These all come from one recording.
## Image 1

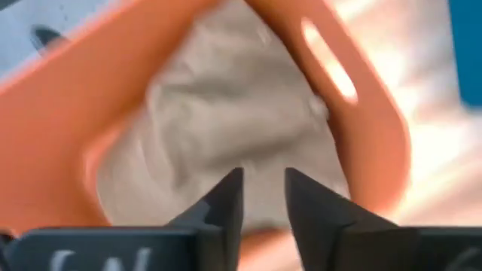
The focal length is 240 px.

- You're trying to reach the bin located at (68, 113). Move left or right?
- Left
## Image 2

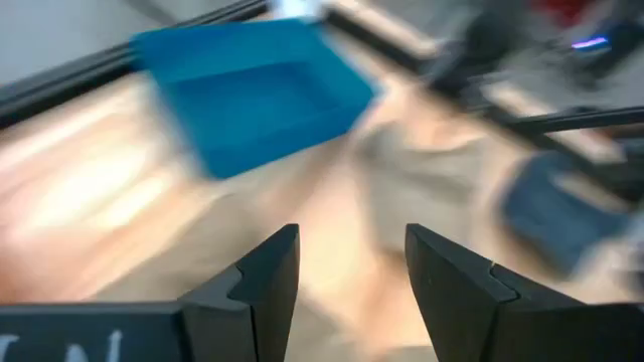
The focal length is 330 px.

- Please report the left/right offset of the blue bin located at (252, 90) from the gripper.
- 11.3 cm left
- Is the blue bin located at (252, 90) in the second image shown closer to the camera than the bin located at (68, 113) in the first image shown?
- No
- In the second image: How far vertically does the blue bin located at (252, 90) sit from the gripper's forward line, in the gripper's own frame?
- 2.3 cm up
